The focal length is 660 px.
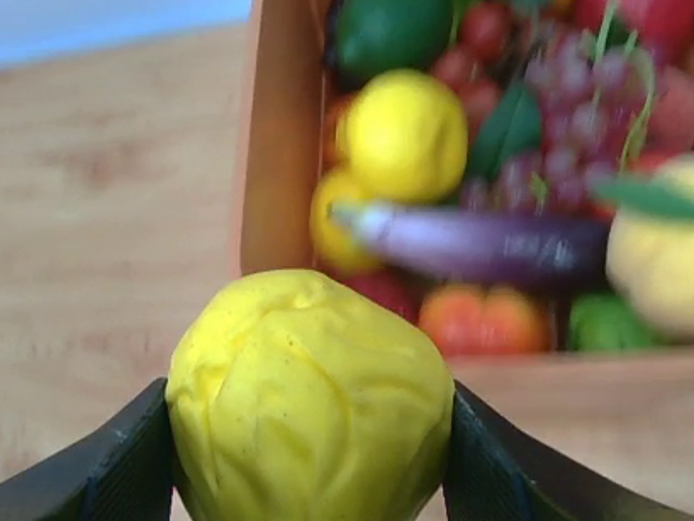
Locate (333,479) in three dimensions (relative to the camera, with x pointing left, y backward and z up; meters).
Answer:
(0.002, -0.105, -0.036)

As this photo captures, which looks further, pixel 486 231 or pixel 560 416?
pixel 560 416

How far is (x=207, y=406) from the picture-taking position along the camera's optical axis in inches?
4.41

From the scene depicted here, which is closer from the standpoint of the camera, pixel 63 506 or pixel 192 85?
pixel 63 506

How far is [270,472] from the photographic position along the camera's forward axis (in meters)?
0.10

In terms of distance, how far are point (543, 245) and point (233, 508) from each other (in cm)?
27.0

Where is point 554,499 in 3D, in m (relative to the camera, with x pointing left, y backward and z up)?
(-0.025, -0.078, -0.029)

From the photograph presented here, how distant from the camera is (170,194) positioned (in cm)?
57.6

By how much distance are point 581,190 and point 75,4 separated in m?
0.54

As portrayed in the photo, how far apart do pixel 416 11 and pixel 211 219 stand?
241 mm

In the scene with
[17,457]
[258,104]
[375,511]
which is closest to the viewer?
[375,511]

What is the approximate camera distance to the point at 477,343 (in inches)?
13.63

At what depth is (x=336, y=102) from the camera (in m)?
0.47

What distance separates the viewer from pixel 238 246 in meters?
0.33

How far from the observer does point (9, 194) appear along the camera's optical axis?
62.7cm

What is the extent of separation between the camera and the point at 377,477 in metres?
0.11

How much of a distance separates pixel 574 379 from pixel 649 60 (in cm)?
17.5

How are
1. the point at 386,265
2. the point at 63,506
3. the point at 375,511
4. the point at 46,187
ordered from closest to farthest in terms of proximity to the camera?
the point at 63,506
the point at 375,511
the point at 386,265
the point at 46,187

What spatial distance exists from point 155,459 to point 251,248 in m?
0.24

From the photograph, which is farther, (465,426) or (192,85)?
(192,85)

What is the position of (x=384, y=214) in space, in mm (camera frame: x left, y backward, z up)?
(-20, -368, 25)

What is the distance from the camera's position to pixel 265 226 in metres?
0.37
